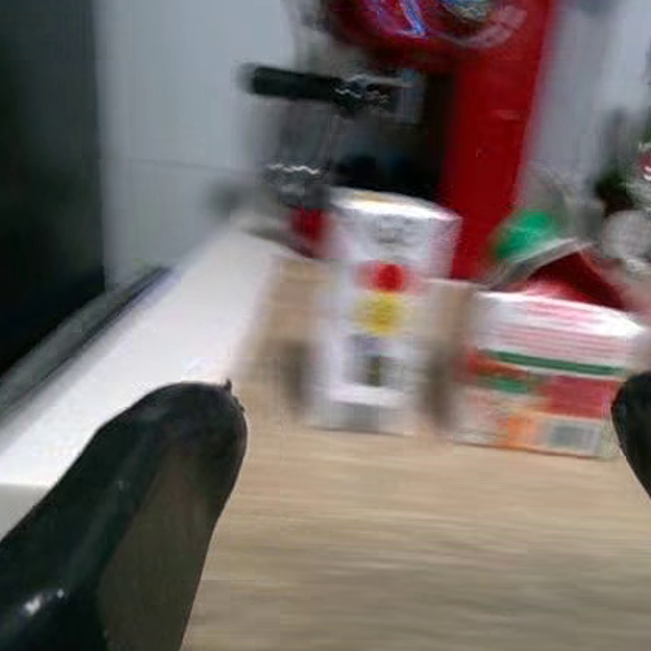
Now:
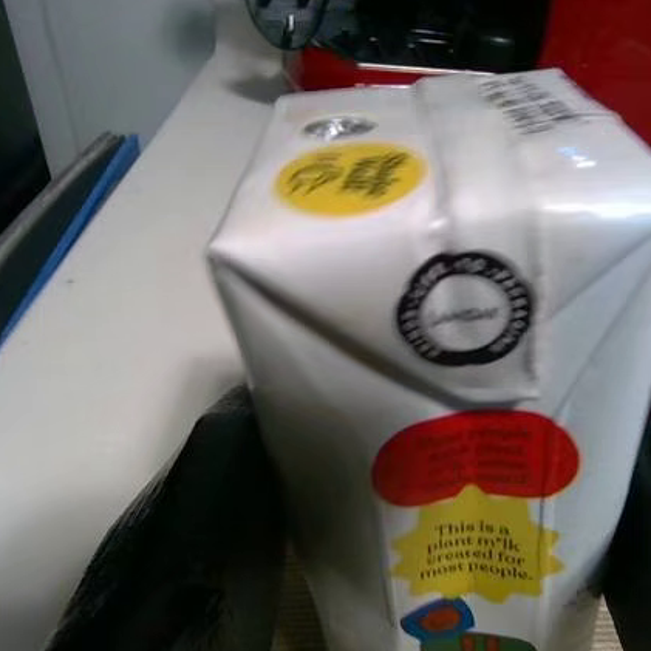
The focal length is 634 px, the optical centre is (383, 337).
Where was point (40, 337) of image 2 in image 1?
[145, 316]
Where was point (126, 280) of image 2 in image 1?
[188, 302]
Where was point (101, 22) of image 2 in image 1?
[161, 191]
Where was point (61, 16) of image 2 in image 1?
[135, 186]
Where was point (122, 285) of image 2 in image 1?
[186, 303]
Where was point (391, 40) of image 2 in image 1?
hidden
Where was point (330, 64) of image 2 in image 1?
[313, 214]
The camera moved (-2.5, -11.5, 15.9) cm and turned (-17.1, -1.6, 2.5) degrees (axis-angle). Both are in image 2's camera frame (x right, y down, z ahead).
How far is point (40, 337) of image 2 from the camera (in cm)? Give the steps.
In image 1: (145, 316)
Lens distortion: small
With the camera's turn undone = (145, 316) rotated by (17.1, 1.6, -2.5) degrees = (148, 131)
Disparity in y = 131 - 337 = -206 px
Pixels from centre = 131 - 337 = -206 px
Depth = (focal length * move down - pixels from centre * move ahead) / disparity = (634 * (-11.5) - (-206) * 15.9) / (-206) = (-7291 - (-3275.4)) / (-206) = -4015.6 / (-206) = 19.5 cm
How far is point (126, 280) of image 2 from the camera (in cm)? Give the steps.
In image 1: (188, 302)
Lens distortion: small
With the camera's turn undone = (188, 302) rotated by (17.1, 1.6, -2.5) degrees = (190, 113)
Disparity in y = 113 - 280 = -167 px
Pixels from centre = 113 - 337 = -224 px
Depth = (focal length * move down - pixels from centre * move ahead) / disparity = (634 * (-11.5) - (-224) * 15.9) / (-167) = (-7291 - (-3561.6)) / (-167) = -3729.4 / (-167) = 22.3 cm
